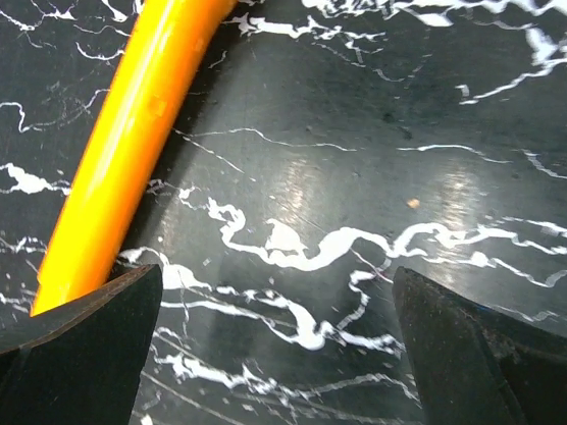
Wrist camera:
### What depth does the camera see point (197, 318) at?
I'd estimate 212 mm.

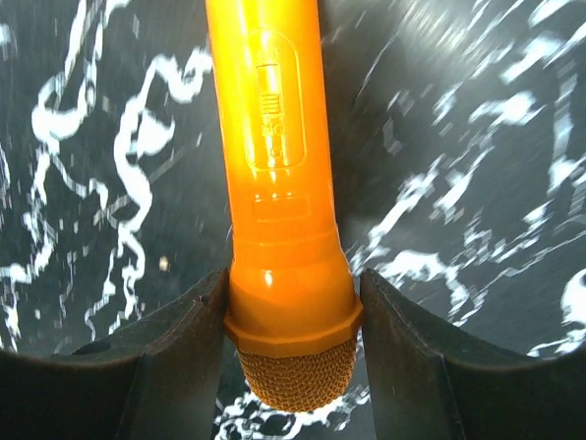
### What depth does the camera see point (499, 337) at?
I'd estimate 194 mm.

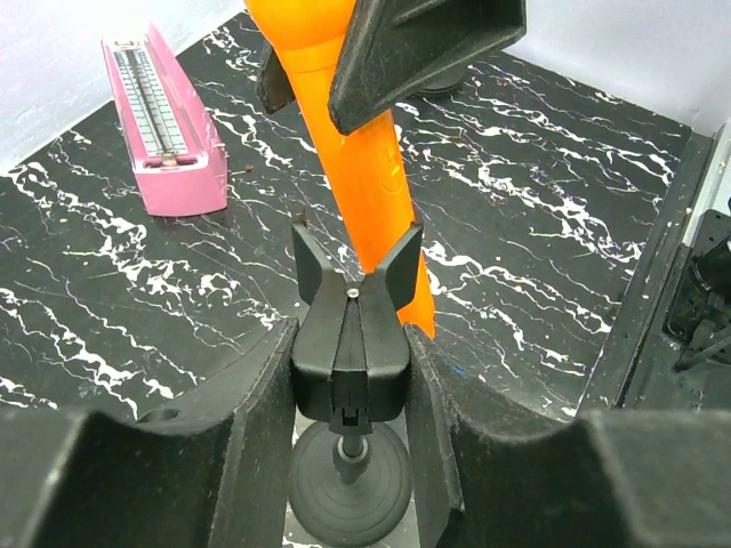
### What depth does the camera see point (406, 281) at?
I'd estimate 178 mm.

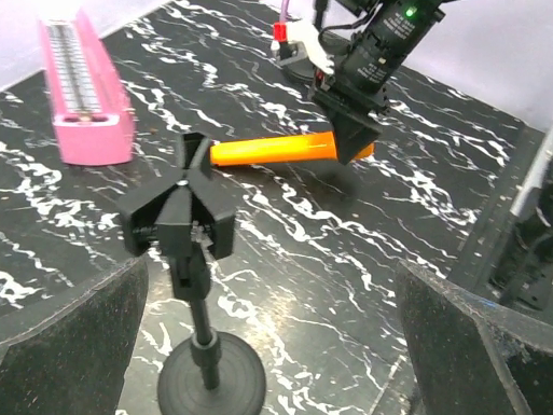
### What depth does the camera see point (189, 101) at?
I'd estimate 684 mm.

